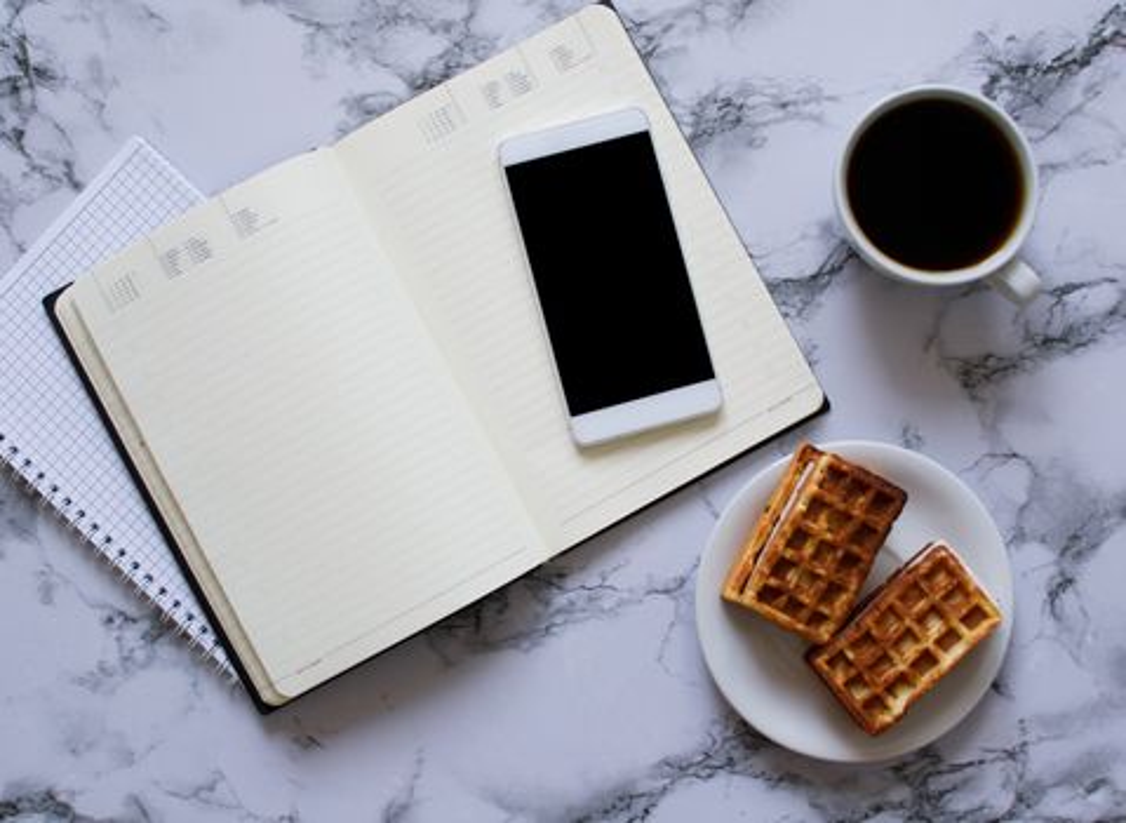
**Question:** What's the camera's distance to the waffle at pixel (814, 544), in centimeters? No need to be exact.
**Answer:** Approx. 95 centimeters.

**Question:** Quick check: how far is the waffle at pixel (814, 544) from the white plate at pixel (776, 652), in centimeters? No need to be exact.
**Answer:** Approx. 6 centimeters.

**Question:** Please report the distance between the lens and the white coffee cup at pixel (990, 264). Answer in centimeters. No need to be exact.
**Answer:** Approx. 93 centimeters.

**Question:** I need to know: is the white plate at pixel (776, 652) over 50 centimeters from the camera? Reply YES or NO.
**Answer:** YES.

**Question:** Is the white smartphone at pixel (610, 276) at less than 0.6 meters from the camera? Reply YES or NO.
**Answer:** NO.

